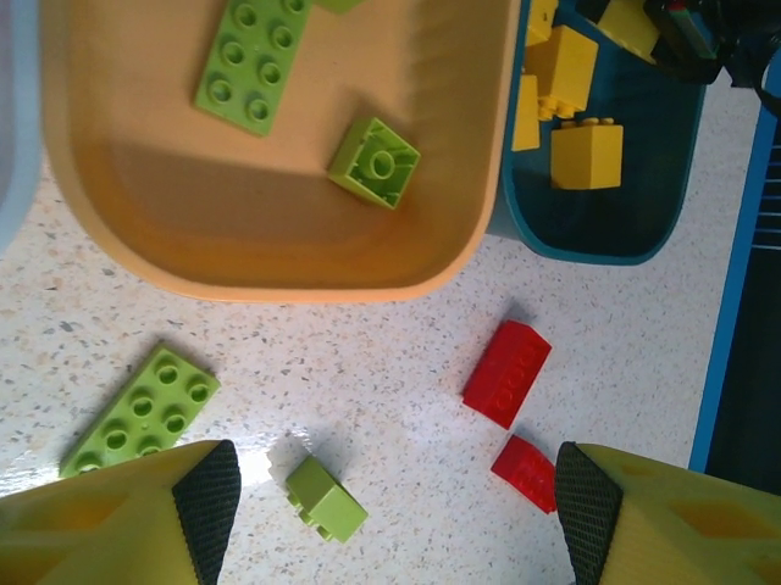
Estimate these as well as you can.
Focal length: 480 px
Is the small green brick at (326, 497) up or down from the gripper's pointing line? down
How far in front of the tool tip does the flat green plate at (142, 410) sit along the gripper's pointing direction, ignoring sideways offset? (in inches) 3.4 in
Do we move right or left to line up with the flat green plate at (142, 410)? left
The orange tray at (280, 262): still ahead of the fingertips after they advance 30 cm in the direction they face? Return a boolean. false
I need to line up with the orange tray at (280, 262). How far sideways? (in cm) left by 5.2 cm
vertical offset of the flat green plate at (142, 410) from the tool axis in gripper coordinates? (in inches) down by 2.4 in
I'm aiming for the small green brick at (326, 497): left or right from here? left
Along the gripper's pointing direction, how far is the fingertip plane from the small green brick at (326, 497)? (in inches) 3.6 in
